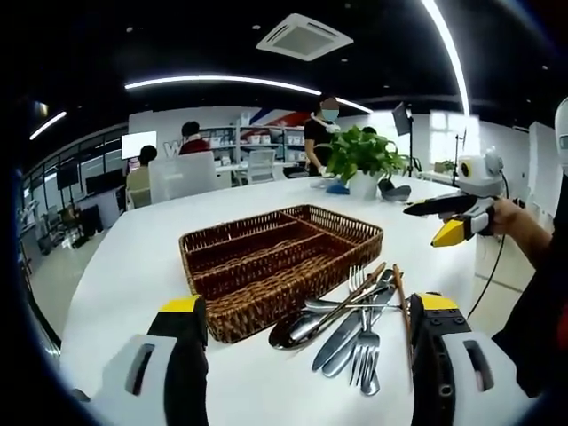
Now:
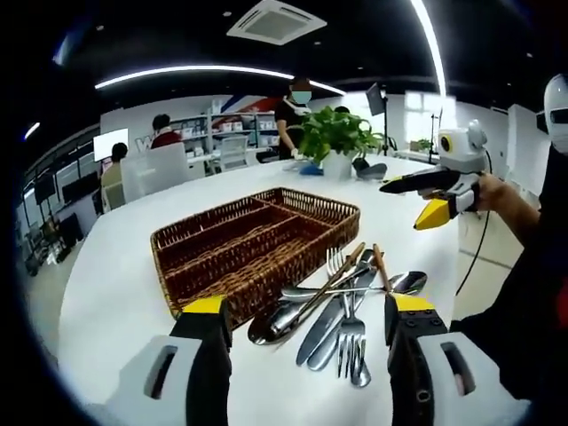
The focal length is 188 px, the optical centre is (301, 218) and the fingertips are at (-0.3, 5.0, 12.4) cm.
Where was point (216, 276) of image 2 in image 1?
[243, 283]
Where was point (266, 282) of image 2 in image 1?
[292, 292]
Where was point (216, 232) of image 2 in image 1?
[244, 242]
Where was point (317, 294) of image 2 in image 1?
[338, 308]
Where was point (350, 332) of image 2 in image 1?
[365, 344]
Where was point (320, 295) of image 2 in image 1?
[341, 309]
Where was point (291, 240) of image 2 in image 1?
[316, 256]
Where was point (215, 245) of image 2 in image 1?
[242, 254]
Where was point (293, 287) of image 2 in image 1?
[315, 299]
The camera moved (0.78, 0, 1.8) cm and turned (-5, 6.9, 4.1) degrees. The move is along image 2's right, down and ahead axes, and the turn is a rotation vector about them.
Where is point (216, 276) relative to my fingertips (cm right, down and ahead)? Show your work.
Match in image 1: (243, 283)
Lens distortion: too large to triangulate
Depth by eye ≈ 24.3 cm
Right of the camera ≈ -12.3 cm
Down from the camera ≈ 8.4 cm
From the fingertips = (right, down, depth) − fingertips = (-12.3, 8.4, 24.3) − (-0.3, 5.0, 12.4) = (-12.0, 3.4, 11.9) cm
Between the fingers? no
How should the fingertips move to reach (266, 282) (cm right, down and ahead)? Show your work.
Match in image 1: (292, 292)
Lens distortion: small
Corrected for the turn = (292, 292) rotated by (5, -6.9, -4.1) degrees = (274, 276)
Parallax in x = 274 − 266 = 8 px, too small to triangulate
Depth by eye ≈ 20.3 cm
Right of the camera ≈ -4.0 cm
Down from the camera ≈ 7.3 cm
From the fingertips = (right, down, depth) − fingertips = (-4.0, 7.3, 20.3) − (-0.3, 5.0, 12.4) = (-3.7, 2.3, 7.9) cm
Between the fingers? no
